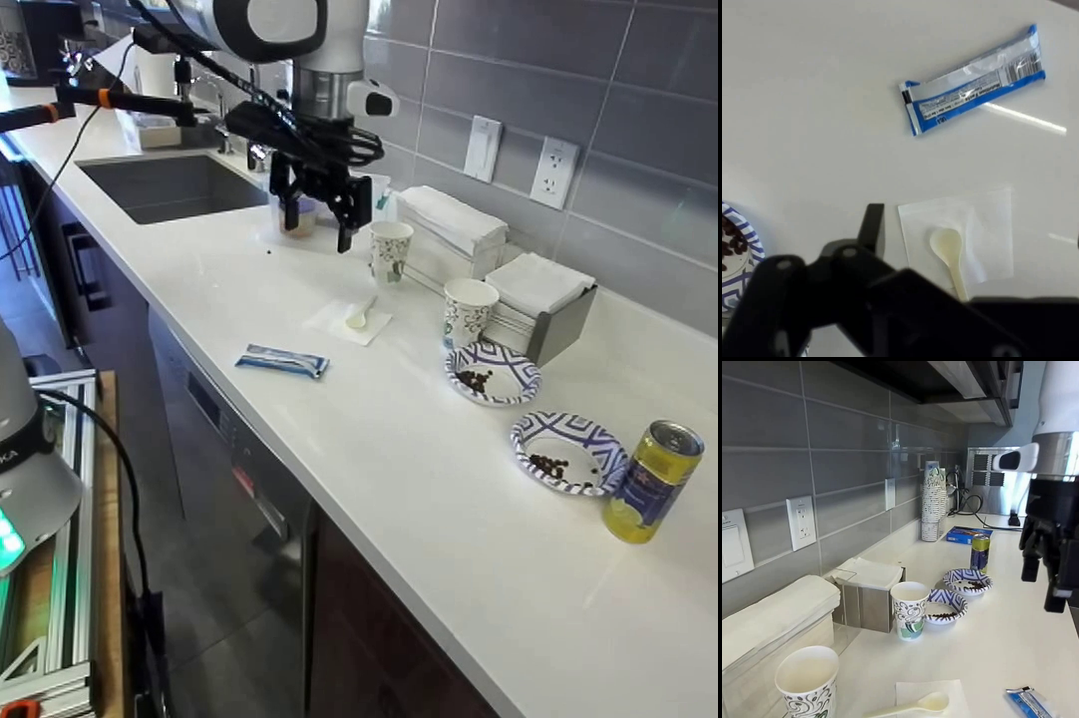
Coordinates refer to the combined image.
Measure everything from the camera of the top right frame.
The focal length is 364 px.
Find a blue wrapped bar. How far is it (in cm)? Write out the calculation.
Location: (975, 82)
Edge pixels: (905, 111), (1040, 50)
Apparent size = √((1040 − 905)² + (111 − 50)²) = 148 px
True size ≈ 13.2 cm
Distance = focal length × true size ÷ apparent size = 364 × 13.2 ÷ 148 = 32.5 cm
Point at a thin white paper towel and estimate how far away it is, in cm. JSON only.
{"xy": [992, 223], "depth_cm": 40.5}
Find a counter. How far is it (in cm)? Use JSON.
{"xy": [801, 98], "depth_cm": 34.2}
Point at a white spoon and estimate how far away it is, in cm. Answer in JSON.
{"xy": [947, 245], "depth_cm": 41.4}
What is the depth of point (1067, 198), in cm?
39.7
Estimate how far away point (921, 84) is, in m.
0.331
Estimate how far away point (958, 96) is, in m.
0.334
